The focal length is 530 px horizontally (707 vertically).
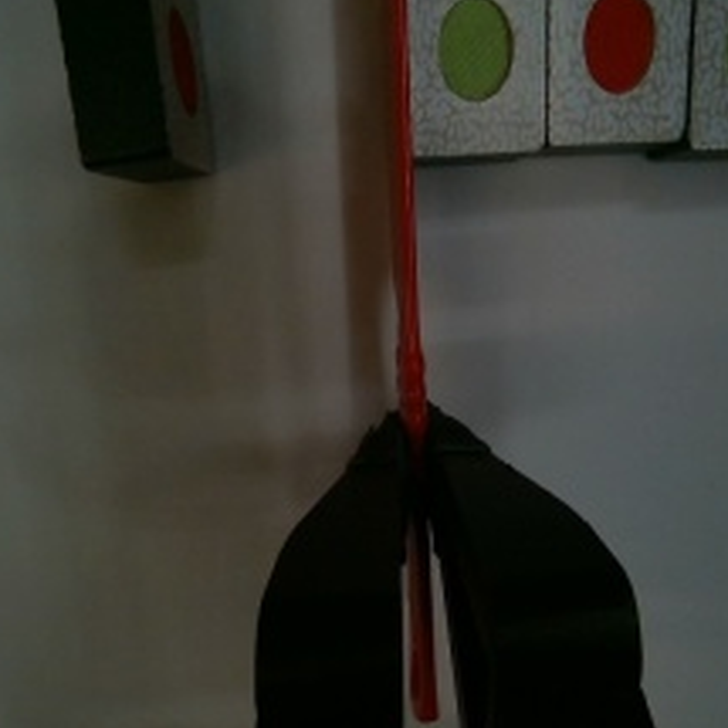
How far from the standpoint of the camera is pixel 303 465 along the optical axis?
0.18 meters

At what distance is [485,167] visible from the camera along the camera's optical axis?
6.44 inches

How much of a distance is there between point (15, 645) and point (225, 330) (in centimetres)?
11.3

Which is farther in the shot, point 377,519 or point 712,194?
point 712,194

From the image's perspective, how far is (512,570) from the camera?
75mm

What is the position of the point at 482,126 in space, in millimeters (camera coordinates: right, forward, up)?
(33, 146, 49)

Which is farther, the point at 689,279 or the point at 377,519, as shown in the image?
the point at 689,279

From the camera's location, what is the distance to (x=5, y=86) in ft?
0.54

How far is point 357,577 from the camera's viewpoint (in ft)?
0.25

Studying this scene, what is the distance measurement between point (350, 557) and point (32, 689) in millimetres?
169

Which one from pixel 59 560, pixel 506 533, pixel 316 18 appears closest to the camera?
pixel 506 533

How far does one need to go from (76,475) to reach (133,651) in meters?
0.05

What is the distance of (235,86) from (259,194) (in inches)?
0.96

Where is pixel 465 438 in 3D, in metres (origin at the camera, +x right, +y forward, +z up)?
(0.023, 0.117, -0.012)

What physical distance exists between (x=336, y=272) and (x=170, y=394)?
6.2 centimetres

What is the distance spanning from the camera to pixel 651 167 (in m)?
0.16

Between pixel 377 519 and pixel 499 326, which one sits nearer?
pixel 377 519

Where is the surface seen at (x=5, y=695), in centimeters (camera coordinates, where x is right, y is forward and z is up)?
(-12.6, 18.9, -8.8)

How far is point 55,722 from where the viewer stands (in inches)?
7.47

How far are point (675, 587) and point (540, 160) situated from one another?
0.12 m

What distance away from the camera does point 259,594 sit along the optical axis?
0.597 feet

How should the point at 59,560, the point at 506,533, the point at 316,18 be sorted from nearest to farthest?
the point at 506,533 → the point at 316,18 → the point at 59,560

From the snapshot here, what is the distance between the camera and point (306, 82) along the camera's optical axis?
162 mm
